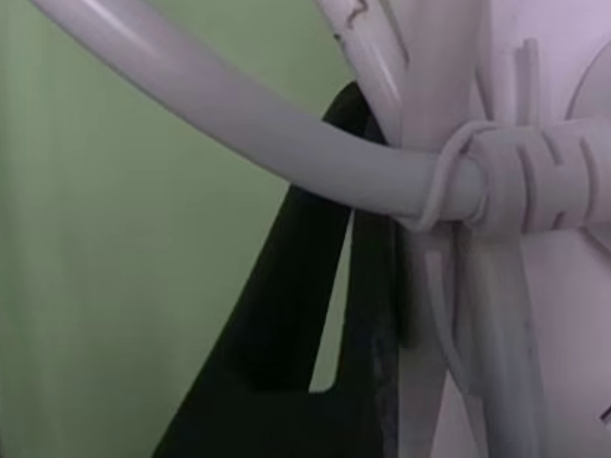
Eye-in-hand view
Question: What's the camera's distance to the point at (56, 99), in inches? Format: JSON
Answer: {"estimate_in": 9.5}

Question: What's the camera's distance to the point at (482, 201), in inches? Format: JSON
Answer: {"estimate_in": 4.0}

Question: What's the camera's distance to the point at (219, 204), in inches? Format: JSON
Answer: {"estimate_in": 9.3}

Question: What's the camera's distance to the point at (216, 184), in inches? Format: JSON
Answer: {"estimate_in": 9.2}

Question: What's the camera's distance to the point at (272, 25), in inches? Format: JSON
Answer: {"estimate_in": 8.5}

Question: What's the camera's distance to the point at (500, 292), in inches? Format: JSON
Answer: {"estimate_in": 4.3}

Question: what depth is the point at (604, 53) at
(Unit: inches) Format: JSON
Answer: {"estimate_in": 4.3}

